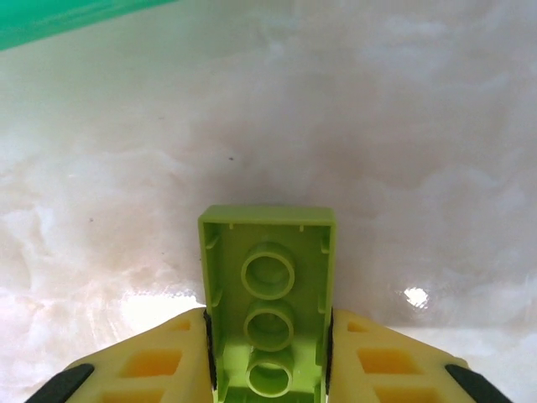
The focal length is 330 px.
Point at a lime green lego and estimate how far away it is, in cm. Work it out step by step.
Location: (267, 256)
Opposite edges: (207, 304), (331, 304)
Apparent size = 331 - 207 = 124 px
Real size ~ 3.1 cm
Distance from the camera = focal length * real size / apparent size = 330 * 3.1 / 124 = 8.2 cm
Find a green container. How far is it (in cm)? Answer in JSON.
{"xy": [27, 20], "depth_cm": 8.6}
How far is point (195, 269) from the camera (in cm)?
10.0
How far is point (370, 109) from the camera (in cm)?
8.3
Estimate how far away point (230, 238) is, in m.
0.085
